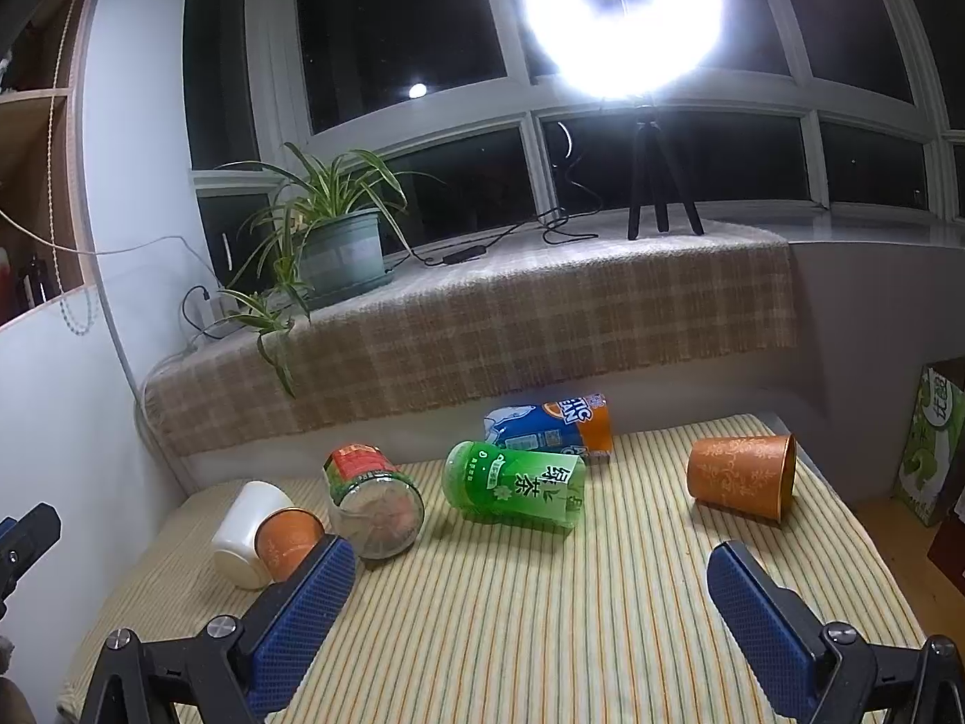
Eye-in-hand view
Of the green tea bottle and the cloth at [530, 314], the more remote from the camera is the cloth.
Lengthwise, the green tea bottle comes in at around 12.7 centimeters.
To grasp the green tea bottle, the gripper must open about 5.6 centimeters.
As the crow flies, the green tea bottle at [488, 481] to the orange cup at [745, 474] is 21.5 centimeters.
